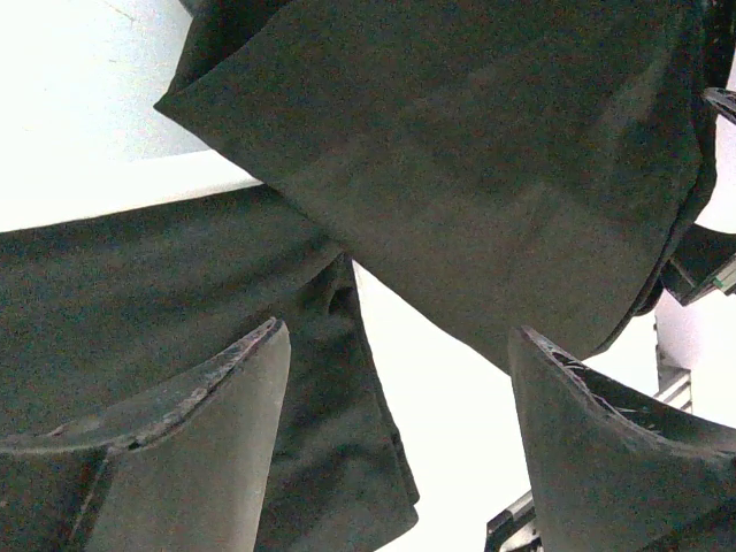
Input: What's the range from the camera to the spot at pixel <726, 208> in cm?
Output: 57.7 cm
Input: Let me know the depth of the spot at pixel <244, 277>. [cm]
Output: 22.0 cm
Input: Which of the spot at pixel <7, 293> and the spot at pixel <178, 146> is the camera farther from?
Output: the spot at pixel <178, 146>
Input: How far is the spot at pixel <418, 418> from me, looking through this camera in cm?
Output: 39.3 cm
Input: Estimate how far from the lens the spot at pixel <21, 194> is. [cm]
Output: 16.2 cm
